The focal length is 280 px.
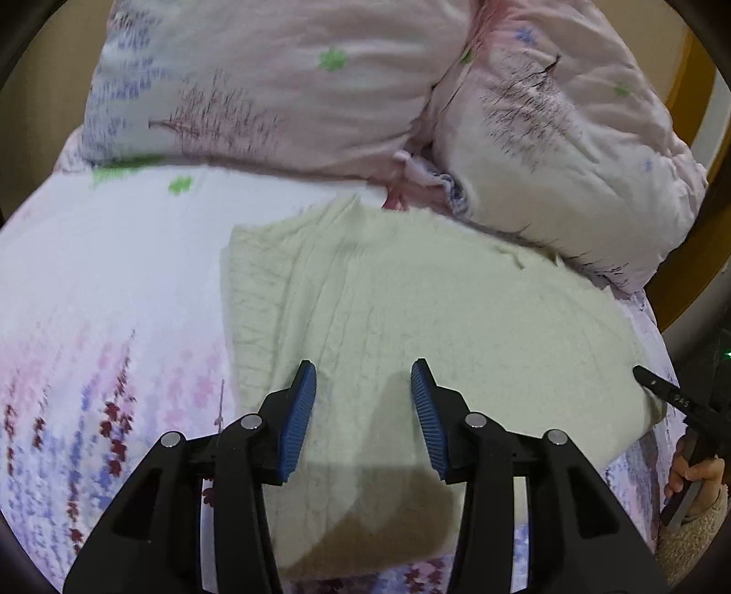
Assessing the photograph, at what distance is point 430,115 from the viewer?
0.253 meters

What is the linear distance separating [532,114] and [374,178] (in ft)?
0.588

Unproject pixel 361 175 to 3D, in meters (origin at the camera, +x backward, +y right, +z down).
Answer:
(-0.264, -0.003, -0.122)

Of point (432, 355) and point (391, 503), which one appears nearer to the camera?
point (391, 503)

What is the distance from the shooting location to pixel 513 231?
0.932 feet

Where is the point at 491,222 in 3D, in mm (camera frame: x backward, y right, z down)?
(-278, 140, -82)

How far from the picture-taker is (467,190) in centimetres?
25.8

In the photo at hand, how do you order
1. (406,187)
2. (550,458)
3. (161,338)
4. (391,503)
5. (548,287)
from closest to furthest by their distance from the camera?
(550,458)
(391,503)
(161,338)
(548,287)
(406,187)

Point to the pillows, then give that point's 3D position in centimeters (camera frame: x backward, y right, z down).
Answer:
[283,87], at (-16.9, -6.3, -16.5)

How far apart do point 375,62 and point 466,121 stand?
0.352 ft

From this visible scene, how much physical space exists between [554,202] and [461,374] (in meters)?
0.232

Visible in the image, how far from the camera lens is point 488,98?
0.202m

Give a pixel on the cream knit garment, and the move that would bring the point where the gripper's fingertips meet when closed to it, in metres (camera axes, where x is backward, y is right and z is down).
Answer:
(411, 320), offset (-0.023, 0.026, -0.022)

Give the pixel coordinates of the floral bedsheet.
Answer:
(105,283)

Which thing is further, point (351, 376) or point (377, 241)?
point (377, 241)

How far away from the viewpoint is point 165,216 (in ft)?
0.545

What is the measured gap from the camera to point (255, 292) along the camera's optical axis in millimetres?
137

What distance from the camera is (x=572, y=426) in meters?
0.128

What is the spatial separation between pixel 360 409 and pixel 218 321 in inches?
3.44

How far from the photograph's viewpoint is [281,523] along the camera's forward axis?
0.078 meters
